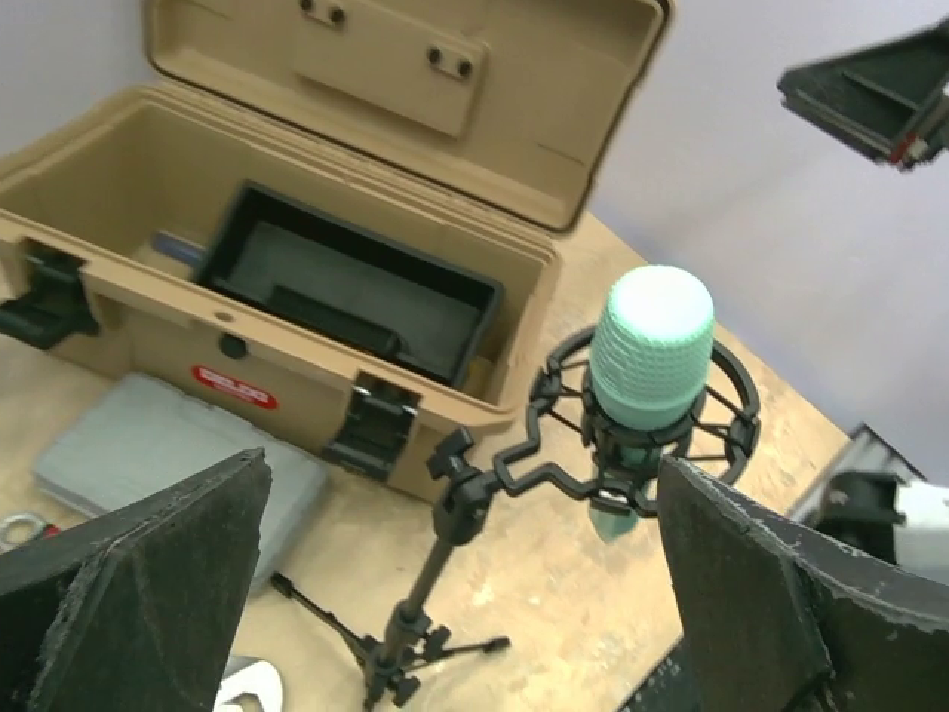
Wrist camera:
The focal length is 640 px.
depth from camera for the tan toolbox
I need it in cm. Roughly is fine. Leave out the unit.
60
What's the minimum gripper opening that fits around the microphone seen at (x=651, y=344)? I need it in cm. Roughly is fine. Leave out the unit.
4
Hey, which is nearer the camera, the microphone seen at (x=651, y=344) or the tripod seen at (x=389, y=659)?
microphone
